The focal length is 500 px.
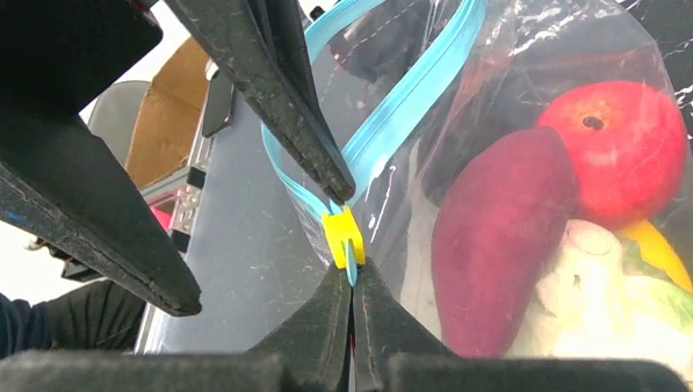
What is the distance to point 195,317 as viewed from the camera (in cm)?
67.1

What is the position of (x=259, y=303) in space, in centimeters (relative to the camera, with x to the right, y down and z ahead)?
(-10.0, 12.4, 58.1)

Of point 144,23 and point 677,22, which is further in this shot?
point 677,22

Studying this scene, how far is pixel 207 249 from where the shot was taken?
2.358 feet

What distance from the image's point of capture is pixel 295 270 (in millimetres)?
558

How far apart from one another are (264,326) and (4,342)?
732 millimetres

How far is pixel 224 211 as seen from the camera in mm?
726

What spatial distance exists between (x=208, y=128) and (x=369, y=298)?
31.63 inches

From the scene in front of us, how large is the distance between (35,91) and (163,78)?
1333 mm

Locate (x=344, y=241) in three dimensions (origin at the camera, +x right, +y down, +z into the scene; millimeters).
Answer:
(-1, 12, 132)

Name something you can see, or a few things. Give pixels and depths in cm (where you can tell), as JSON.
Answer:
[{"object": "red apple", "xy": [620, 149]}, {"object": "zip-top bag", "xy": [563, 33]}, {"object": "yellow slider", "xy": [343, 237], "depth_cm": 13.2}, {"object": "zipper", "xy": [411, 89]}]

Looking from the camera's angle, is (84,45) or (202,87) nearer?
(84,45)

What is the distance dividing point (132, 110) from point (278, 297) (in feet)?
3.343

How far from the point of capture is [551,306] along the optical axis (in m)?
0.229

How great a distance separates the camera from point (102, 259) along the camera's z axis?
0.400 ft

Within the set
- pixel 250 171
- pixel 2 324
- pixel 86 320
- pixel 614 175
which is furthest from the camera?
pixel 86 320

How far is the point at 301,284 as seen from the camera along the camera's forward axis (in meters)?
0.540

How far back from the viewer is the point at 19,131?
0.122 meters
